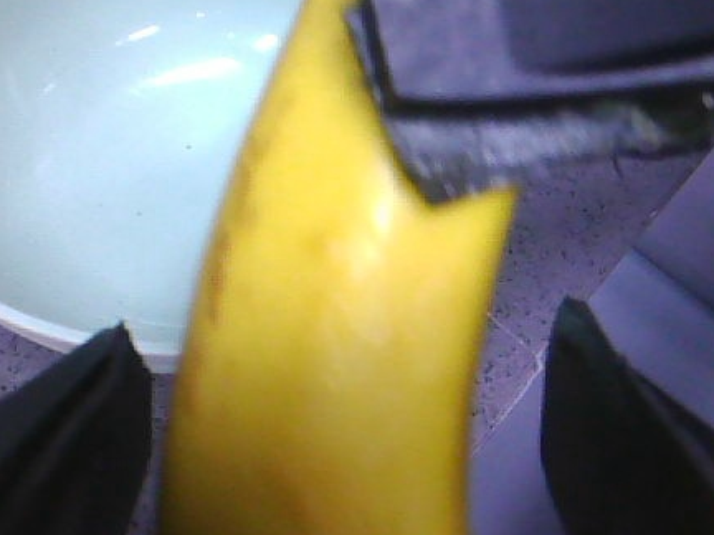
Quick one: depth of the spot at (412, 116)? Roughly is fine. 87 millimetres.
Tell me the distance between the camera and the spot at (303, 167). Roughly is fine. 97 millimetres.
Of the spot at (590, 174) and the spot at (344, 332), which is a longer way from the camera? The spot at (590, 174).
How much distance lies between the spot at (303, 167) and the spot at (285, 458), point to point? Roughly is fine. 35 millimetres.
